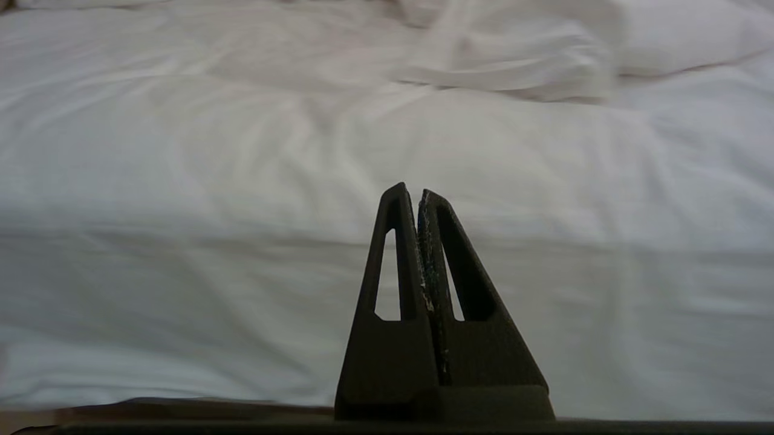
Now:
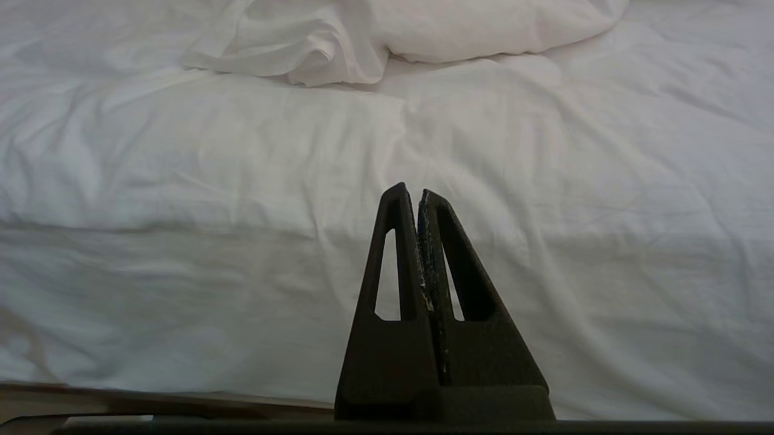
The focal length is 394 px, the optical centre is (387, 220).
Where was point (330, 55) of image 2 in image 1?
[596, 70]
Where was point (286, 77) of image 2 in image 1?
[523, 91]
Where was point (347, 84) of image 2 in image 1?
[578, 97]
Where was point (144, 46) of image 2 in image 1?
[343, 61]
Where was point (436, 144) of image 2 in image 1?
[708, 156]
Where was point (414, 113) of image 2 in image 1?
[666, 126]
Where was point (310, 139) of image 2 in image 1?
[584, 152]
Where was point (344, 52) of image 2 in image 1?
[602, 67]
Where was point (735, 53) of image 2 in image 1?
out of view
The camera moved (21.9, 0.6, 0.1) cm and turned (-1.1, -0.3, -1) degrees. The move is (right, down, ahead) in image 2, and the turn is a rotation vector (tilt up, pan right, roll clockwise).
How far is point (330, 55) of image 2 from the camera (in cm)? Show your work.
Match in image 1: (596, 70)
Lens distortion: small
With the camera's turn undone = (596, 70) rotated by (1.1, 0.3, 1) degrees = (603, 65)
Shift in x = 603 - 330 = 273 px
Pixels from centre = 603 - 387 = 216 px
Depth = (focal length * move right - pixels from centre * move ahead) / shift = (394 * 21.9 - 216 * 0.1) / 273 = (8628.6 - 21.6) / 273 = 8607 / 273 = 31.5 cm
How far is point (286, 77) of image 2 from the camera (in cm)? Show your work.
Match in image 1: (523, 91)
Lens distortion: small
With the camera's turn undone = (523, 91) rotated by (1.1, 0.3, 1) degrees = (529, 85)
Shift in x = 529 - 286 = 243 px
Pixels from centre = 529 - 387 = 142 px
Depth = (focal length * move right - pixels from centre * move ahead) / shift = (394 * 21.9 - 142 * 0.1) / 243 = (8628.6 - 14.2) / 243 = 8614.4 / 243 = 35.5 cm
